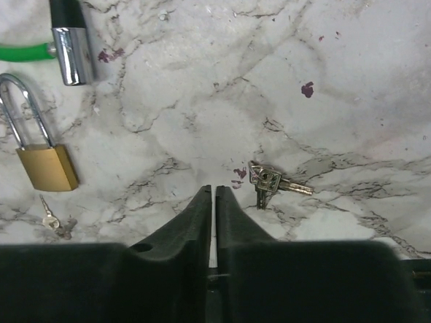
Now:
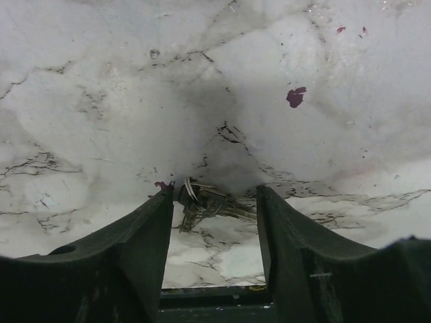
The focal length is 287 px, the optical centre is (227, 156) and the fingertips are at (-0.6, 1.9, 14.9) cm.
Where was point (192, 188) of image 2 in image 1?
[257, 170]
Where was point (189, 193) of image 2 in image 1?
[253, 175]
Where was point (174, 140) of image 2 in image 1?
[238, 136]
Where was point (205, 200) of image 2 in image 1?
[268, 180]
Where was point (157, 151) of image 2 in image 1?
[230, 146]
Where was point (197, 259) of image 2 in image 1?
[278, 235]
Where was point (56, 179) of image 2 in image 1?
[178, 175]
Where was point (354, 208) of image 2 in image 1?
[397, 174]
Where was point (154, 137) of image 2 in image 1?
[226, 137]
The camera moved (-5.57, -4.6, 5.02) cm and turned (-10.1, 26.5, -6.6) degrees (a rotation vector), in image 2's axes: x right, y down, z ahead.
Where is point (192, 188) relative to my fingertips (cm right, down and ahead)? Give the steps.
In image 1: (257, 170)
Lens distortion: small
With the camera's turn undone = (257, 170) rotated by (10.1, -26.5, 6.6) degrees = (120, 113)
Disparity in y = 113 − 188 = -75 px
Pixels from centre = 113 − 156 = -43 px
Depth = (focal length × move down − pixels from centre × move ahead) ÷ disparity = (287 × (-4.6) − (-43) × 5.02) ÷ (-75) = (-1320.2 − (-215.86)) ÷ (-75) = -1104.34 ÷ (-75) = 14.7 cm
Right of the camera = (x − centre x) × depth ÷ focal length = (192 − 227) × 14.7 ÷ 287 = -1.8 cm
Down from the camera = (y − centre y) × depth ÷ focal length = (188 − 156) × 14.7 ÷ 287 = 1.6 cm
From the fingertips = (right, down, depth) − fingertips = (-1.8, 1.6, 14.7) − (-0.6, 1.9, 14.9) = (-1.2, -0.3, -0.2) cm
Would the fingertips close on that exact spot? yes
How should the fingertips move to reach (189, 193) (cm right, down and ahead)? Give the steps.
In image 1: (253, 175)
Lens distortion: small
With the camera's turn undone = (253, 175) rotated by (10.1, -26.5, 6.6) degrees = (115, 118)
Disparity in y = 118 − 193 = -75 px
Pixels from centre = 118 − 156 = -38 px
Depth = (focal length × move down − pixels from centre × move ahead) ÷ disparity = (287 × (-4.6) − (-38) × 5.02) ÷ (-75) = (-1320.2 − (-190.76)) ÷ (-75) = -1129.44 ÷ (-75) = 15.1 cm
Right of the camera = (x − centre x) × depth ÷ focal length = (189 − 227) × 15.1 ÷ 287 = -2.0 cm
Down from the camera = (y − centre y) × depth ÷ focal length = (193 − 156) × 15.1 ÷ 287 = 1.9 cm
From the fingertips = (right, down, depth) − fingertips = (-2.0, 1.9, 15.1) − (-0.6, 1.9, 14.9) = (-1.4, 0.0, 0.2) cm
Would the fingertips close on that exact spot? yes
